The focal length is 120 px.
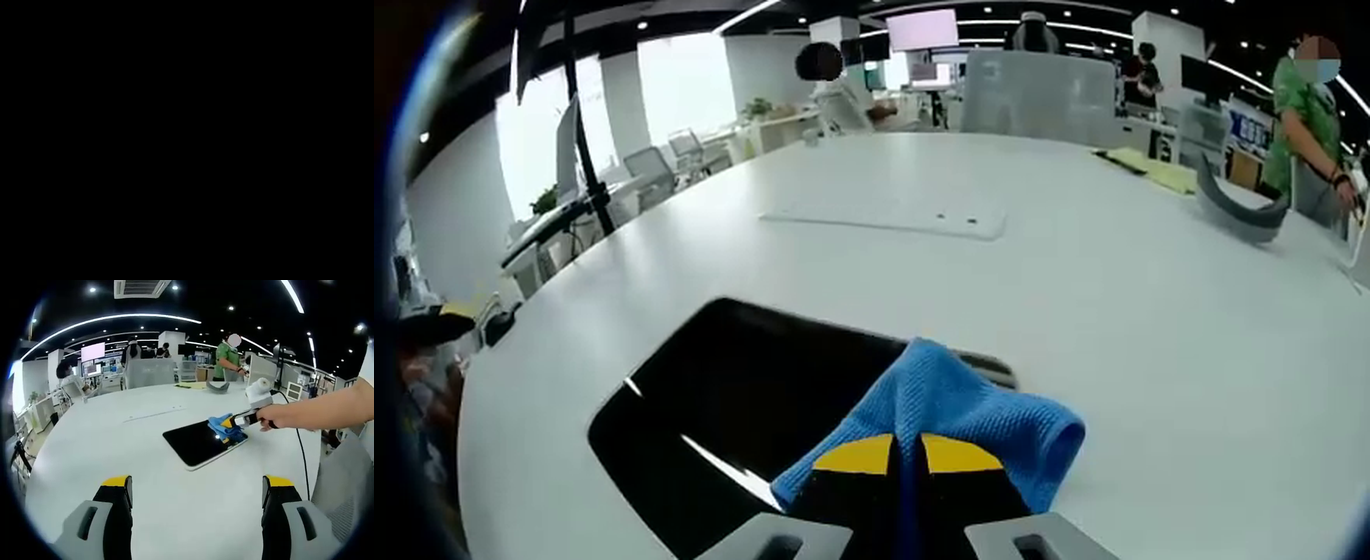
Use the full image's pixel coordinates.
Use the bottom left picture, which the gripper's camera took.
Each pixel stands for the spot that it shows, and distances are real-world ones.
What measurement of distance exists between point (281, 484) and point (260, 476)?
0.650 feet

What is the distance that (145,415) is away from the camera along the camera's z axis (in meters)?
0.47

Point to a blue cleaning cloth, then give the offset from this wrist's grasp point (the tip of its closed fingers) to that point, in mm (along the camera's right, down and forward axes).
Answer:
[224, 427], offset (95, -34, 252)

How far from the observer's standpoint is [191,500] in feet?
0.61

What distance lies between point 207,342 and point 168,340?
6.523 feet

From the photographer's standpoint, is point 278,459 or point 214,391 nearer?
point 278,459

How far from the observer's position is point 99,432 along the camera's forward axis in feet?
1.12

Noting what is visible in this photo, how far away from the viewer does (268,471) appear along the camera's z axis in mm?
247

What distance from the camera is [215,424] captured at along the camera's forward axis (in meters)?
0.40

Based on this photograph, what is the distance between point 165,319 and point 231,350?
430.9 cm

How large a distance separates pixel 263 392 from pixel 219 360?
1448mm

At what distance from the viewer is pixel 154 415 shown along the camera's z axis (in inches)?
19.03

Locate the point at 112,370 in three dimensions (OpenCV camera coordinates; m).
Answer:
(-3.631, -2.300, 4.239)

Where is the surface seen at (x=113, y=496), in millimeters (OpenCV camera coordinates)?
(-57, 53, 63)

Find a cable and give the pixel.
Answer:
(303, 454)

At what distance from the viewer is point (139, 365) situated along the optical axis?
0.97 meters

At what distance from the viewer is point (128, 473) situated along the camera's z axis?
0.736 ft

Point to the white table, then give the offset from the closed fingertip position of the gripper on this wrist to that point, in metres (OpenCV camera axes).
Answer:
(117, 449), offset (-0.206, 0.022, 0.160)

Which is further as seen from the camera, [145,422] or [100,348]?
[100,348]

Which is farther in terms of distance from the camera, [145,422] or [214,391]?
[214,391]

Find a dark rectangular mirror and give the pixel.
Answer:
(198, 442)
